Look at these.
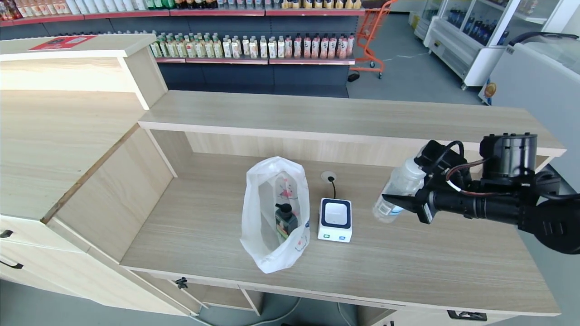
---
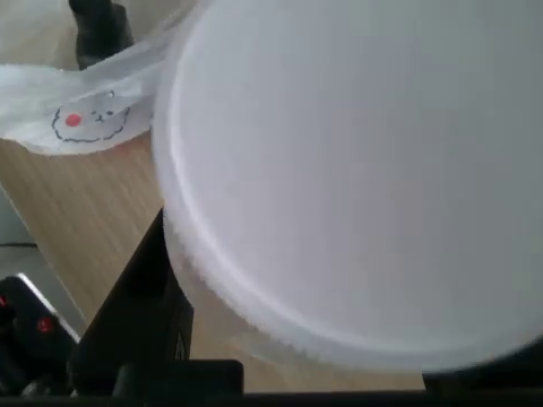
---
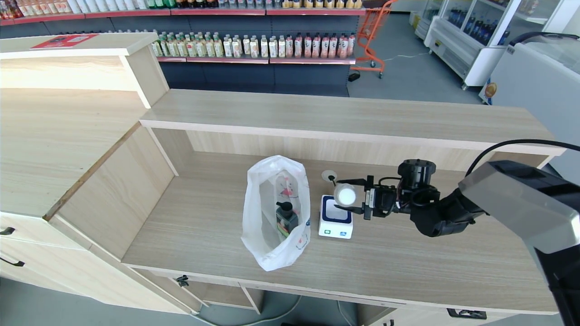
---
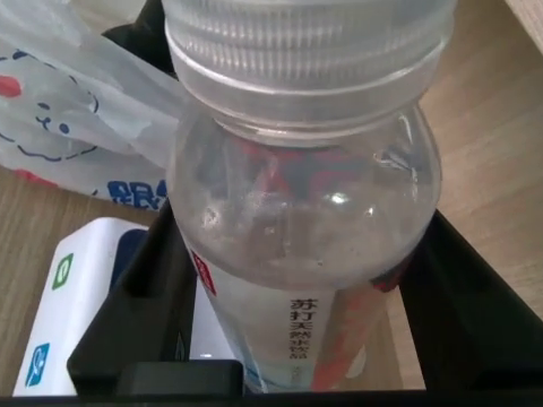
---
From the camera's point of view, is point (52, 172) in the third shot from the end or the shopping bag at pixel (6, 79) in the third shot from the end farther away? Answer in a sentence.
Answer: Of the two, the shopping bag at pixel (6, 79) in the third shot from the end and point (52, 172) in the third shot from the end, the farther is point (52, 172) in the third shot from the end.
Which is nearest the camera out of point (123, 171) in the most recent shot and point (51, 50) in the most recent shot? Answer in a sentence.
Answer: Between point (123, 171) in the most recent shot and point (51, 50) in the most recent shot, the one that comes first in depth is point (51, 50) in the most recent shot.
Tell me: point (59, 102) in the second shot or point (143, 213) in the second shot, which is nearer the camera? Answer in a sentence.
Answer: Comparing point (59, 102) in the second shot and point (143, 213) in the second shot, the smaller distance from the camera belongs to point (59, 102) in the second shot.
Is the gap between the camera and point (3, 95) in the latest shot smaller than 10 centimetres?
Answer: no
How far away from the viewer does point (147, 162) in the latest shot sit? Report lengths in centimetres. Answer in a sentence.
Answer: The range from the camera to point (147, 162) in the latest shot is 23.9 centimetres.
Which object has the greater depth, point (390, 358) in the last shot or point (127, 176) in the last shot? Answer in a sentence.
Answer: Depth comparison of point (390, 358) in the last shot and point (127, 176) in the last shot: the farther is point (390, 358) in the last shot.
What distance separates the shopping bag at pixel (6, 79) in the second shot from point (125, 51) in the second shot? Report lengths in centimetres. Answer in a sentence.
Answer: The shopping bag at pixel (6, 79) in the second shot and point (125, 51) in the second shot are 8.7 centimetres apart.
